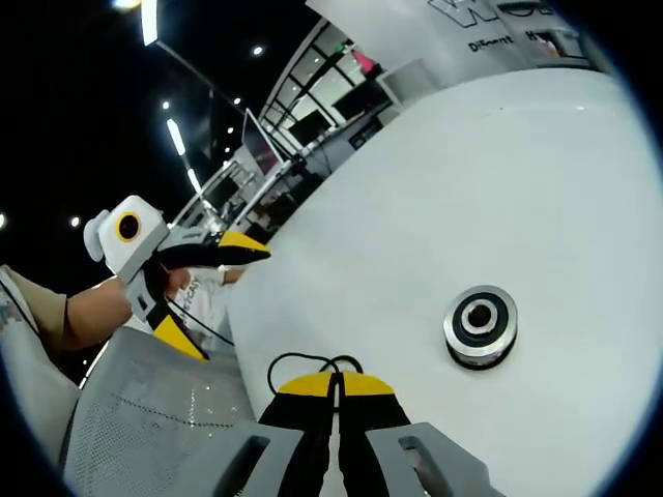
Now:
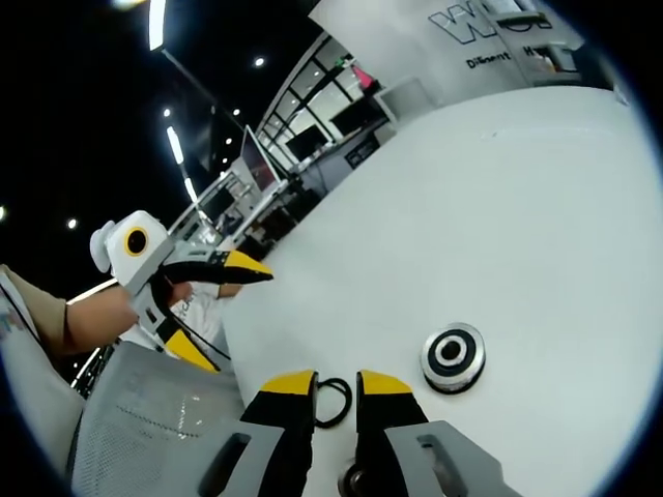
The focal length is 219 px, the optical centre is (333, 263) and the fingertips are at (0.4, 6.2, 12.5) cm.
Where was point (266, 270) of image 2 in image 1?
[263, 248]
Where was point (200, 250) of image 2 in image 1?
[195, 232]
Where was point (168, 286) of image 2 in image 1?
[163, 272]
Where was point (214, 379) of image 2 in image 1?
[216, 366]
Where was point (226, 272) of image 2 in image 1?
[221, 253]
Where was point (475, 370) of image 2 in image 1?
[508, 340]
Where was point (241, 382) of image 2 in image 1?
[244, 368]
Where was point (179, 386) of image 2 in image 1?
[180, 374]
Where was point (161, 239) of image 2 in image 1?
[154, 224]
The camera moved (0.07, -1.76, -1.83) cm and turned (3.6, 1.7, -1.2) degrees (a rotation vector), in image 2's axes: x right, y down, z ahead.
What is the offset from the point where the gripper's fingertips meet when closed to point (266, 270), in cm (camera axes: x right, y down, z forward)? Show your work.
In image 1: (263, 248)
Lens distortion: too large to triangulate
Depth ~ 18.8 cm
Right of the camera ~ -5.9 cm
Down from the camera ~ 0.7 cm
Offset = (right, down, depth) - fingertips = (-5.9, 0.7, 18.8) - (0.4, 6.2, 12.5) = (-6.3, -5.5, 6.3) cm
Would closing now pinch that exact spot? no
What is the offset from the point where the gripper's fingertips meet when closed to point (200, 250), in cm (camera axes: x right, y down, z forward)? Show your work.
In image 1: (195, 232)
Lens distortion: too large to triangulate
Depth ~ 20.1 cm
Right of the camera ~ -14.1 cm
Down from the camera ~ -1.4 cm
Offset = (right, down, depth) - fingertips = (-14.1, -1.4, 20.1) - (0.4, 6.2, 12.5) = (-14.5, -7.6, 7.6) cm
Would closing now pinch that exact spot? no
